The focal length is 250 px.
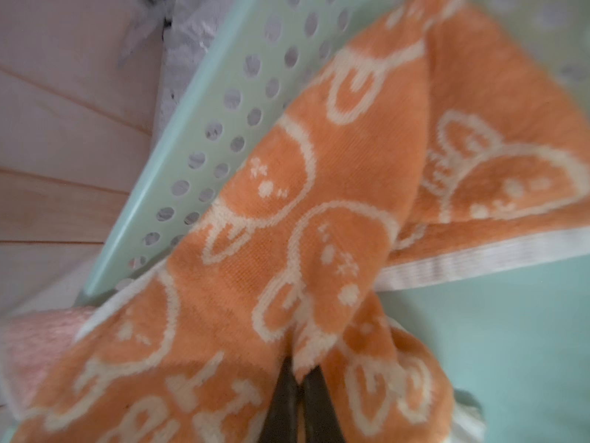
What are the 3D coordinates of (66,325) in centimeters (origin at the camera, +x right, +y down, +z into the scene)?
(-10.3, 4.3, 11.2)

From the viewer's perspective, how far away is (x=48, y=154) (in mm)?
226

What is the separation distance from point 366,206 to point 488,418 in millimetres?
114

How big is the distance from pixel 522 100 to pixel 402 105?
40mm

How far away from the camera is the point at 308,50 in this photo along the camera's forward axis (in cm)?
11.7

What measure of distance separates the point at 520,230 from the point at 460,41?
0.072 meters

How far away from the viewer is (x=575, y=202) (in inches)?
3.42

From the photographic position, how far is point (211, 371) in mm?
91

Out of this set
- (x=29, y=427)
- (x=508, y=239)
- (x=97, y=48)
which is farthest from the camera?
(x=97, y=48)

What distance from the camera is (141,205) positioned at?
112mm

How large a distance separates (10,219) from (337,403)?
0.286m

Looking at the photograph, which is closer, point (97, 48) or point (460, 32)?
point (460, 32)

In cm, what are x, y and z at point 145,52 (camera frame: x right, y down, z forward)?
(-16.4, -17.3, 28.1)

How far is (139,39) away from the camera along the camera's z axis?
0.878 ft

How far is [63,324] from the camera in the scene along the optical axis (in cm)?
11.2

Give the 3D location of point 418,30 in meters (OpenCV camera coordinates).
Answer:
(0.046, -0.066, 0.093)

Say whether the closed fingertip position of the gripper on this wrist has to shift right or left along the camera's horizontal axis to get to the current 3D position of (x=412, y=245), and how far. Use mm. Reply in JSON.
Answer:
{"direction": "right", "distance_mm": 57}

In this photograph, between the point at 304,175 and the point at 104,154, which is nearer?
the point at 304,175

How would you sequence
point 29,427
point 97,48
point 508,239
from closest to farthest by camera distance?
point 29,427, point 508,239, point 97,48

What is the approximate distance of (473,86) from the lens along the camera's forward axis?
3.63 inches

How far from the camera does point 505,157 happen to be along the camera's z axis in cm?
9.1

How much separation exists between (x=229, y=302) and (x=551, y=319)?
0.452ft

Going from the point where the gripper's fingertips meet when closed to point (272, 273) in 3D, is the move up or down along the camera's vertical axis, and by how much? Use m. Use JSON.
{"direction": "up", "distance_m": 0.035}

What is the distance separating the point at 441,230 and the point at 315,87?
8.2 centimetres

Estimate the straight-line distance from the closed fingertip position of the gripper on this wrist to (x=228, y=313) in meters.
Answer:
0.034

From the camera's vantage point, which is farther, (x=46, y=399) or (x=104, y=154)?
(x=104, y=154)

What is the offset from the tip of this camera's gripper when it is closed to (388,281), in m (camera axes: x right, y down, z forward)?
(0.048, -0.024, 0.036)
